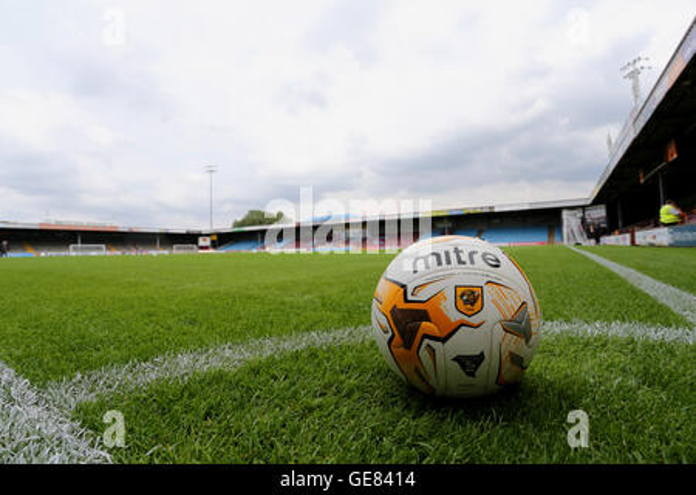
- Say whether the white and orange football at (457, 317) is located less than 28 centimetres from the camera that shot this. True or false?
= false
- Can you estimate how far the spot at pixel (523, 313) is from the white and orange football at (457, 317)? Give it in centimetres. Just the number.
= 9.9
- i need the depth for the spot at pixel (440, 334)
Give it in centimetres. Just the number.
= 50.9
